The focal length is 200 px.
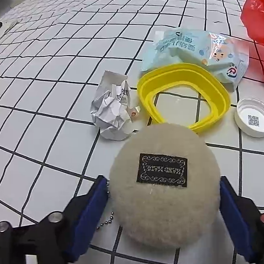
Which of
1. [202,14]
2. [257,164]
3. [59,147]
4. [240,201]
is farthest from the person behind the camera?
[202,14]

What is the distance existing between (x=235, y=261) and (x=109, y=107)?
0.138 meters

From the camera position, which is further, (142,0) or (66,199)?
(142,0)

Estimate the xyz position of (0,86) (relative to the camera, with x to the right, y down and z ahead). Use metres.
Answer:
(-0.185, -0.060, 0.223)

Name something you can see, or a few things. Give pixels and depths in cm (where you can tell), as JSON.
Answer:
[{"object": "wipes packet", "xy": [196, 52], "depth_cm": 17.1}, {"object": "white cap", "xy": [255, 116], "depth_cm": 15.4}, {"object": "checked table", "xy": [34, 119], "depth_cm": 18.0}, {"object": "crumpled paper ball", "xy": [113, 111], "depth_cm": 14.0}, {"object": "yellow ring", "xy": [183, 95]}, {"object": "round beige fluffy pouch", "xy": [165, 183], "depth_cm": 9.1}]

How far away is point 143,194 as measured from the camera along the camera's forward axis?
0.091 meters

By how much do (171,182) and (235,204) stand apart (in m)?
0.033

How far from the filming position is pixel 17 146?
0.165 metres

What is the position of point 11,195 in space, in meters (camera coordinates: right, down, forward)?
(-0.104, 0.053, 0.137)

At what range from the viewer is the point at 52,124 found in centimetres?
17.4

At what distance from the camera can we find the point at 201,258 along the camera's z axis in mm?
100

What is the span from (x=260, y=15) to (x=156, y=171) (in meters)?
0.183

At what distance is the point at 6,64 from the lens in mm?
254

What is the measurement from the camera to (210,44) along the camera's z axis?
0.569 ft

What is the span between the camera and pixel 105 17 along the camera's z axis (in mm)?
296

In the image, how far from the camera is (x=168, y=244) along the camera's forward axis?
8.7cm

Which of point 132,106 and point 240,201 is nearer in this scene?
point 240,201

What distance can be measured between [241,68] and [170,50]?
0.074m
